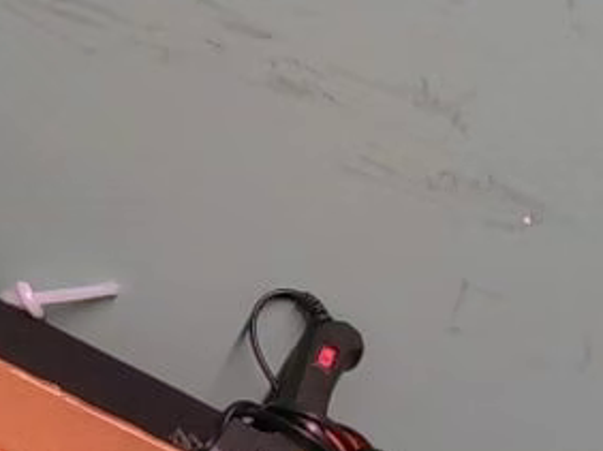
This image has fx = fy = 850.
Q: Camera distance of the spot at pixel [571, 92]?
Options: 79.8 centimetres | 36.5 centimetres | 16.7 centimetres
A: 36.5 centimetres
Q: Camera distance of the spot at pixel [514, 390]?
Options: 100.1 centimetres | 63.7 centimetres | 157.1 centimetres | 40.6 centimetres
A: 40.6 centimetres
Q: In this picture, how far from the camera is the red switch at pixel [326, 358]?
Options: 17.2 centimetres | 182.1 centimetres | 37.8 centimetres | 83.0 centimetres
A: 37.8 centimetres
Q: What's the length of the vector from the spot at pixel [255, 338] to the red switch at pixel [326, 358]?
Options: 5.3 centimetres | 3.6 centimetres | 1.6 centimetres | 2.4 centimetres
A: 5.3 centimetres
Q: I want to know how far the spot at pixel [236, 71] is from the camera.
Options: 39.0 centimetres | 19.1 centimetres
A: 39.0 centimetres
